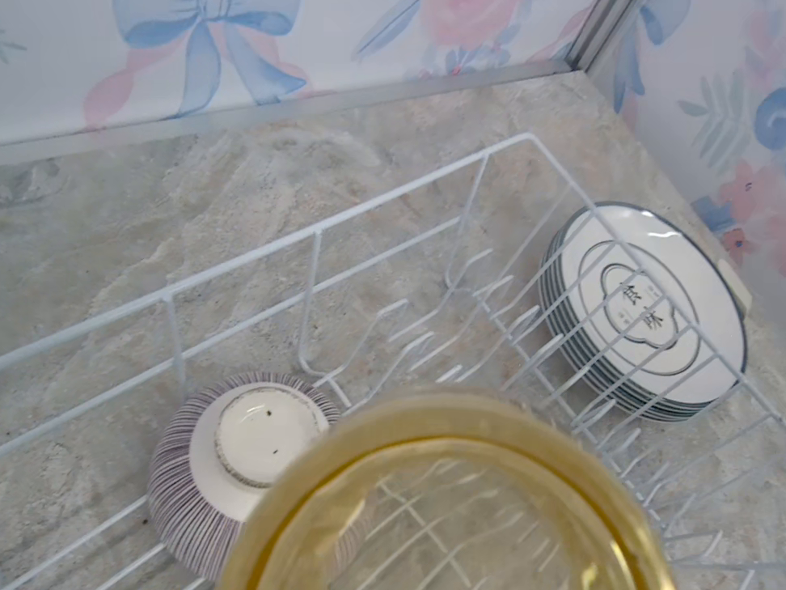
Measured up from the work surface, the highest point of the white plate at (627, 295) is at 11.3 centimeters.
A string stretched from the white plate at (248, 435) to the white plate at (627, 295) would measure 36.2 centimeters.
